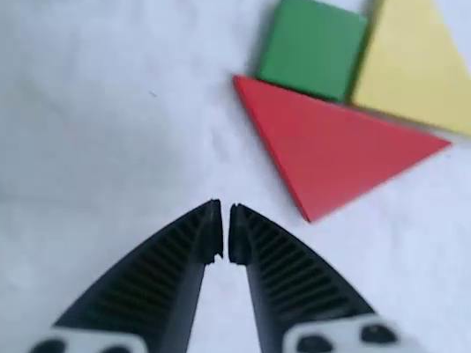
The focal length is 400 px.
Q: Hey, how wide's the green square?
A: 3.9 centimeters
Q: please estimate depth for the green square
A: 16.2 centimeters
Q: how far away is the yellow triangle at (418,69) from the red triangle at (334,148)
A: 4.8 centimeters
